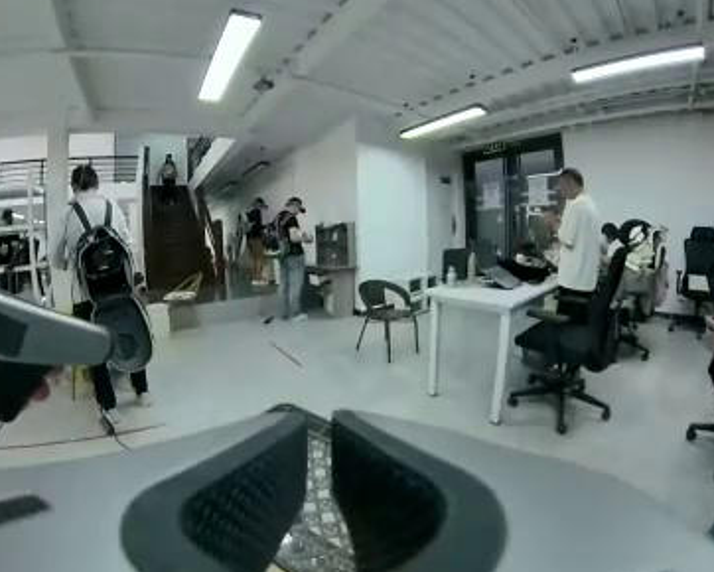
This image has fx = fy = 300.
I want the one farther from the camera, the point at (498, 429) or the point at (50, 170). -> point at (50, 170)
does the point at (421, 71) exceed 1 m in distance from the camera -> Yes
Compared with the point at (160, 6), is the point at (432, 249) closer to the camera? -> No
How far is the point at (460, 24) from me, looking through this camera (m)? No need to be exact. Leave out the unit. -> 2.0
Now find how far the point at (421, 71) is from the point at (160, 6). [m] No need to be exact. Leave out the unit. -> 2.6
